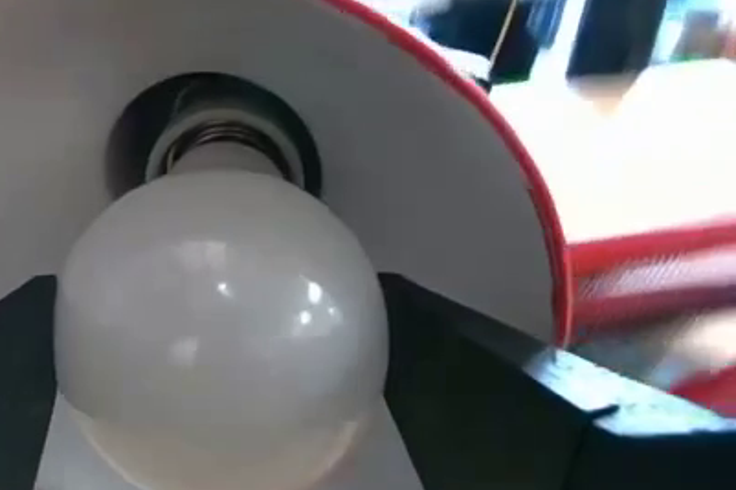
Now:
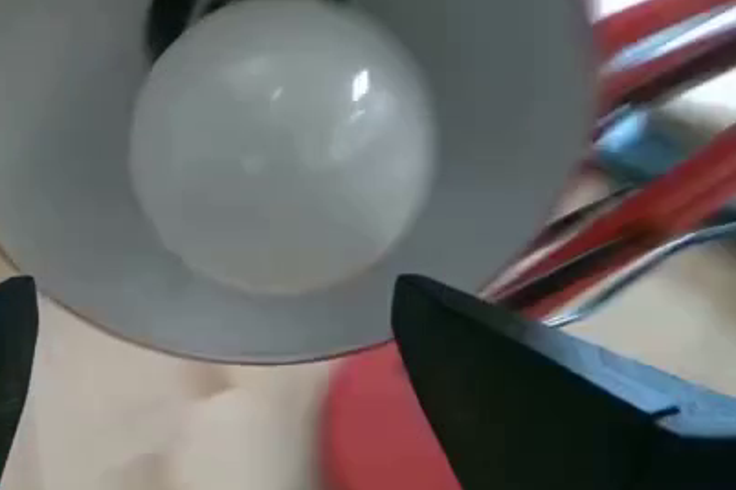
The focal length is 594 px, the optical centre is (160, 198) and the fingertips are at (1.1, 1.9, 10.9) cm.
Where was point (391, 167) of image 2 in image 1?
[337, 377]
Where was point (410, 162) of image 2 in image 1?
[358, 372]
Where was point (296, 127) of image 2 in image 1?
[239, 323]
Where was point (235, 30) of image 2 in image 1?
[192, 202]
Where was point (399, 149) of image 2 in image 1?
[348, 359]
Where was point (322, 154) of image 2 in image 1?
[262, 354]
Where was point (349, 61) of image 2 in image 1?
[304, 266]
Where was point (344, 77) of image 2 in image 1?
[297, 283]
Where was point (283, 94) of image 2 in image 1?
[230, 288]
